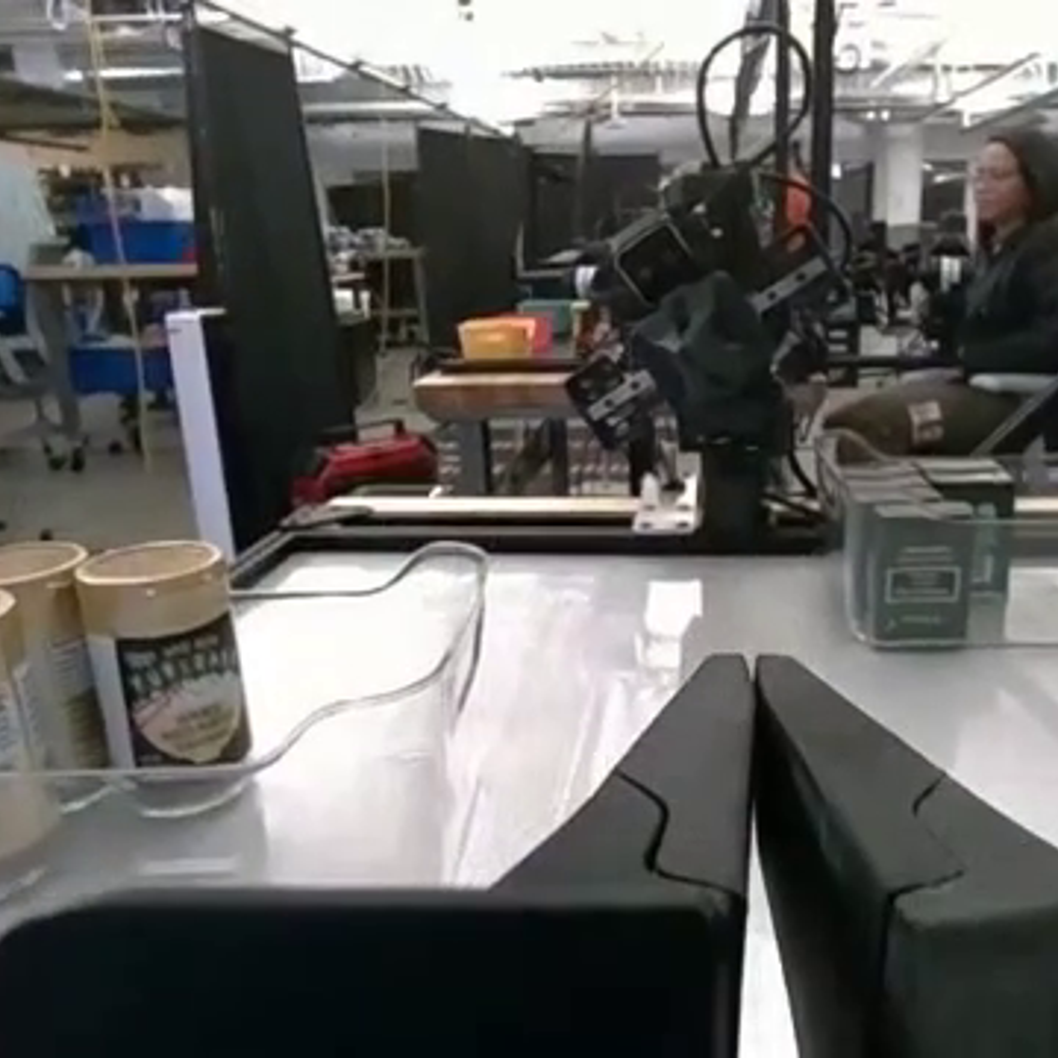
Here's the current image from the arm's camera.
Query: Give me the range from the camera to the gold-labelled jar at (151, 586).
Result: 394 mm.
